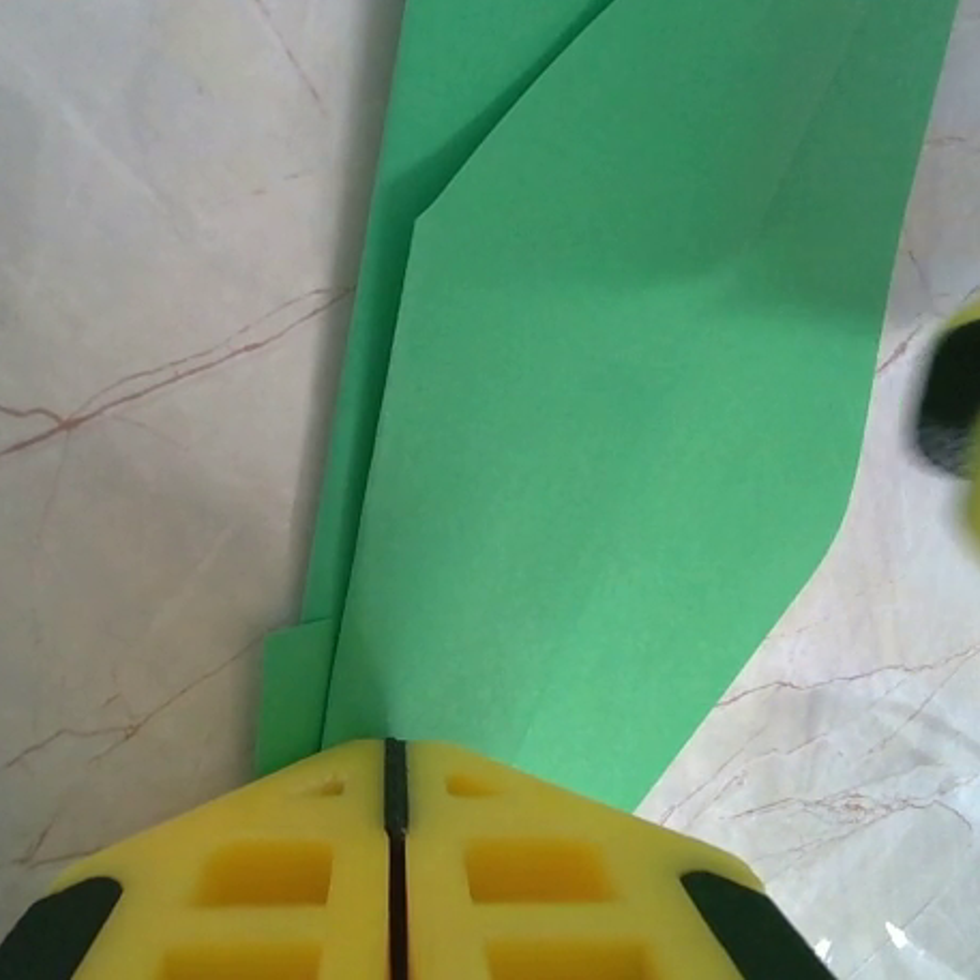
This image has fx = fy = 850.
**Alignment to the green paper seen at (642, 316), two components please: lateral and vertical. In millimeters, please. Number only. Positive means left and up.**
(-29, 45)

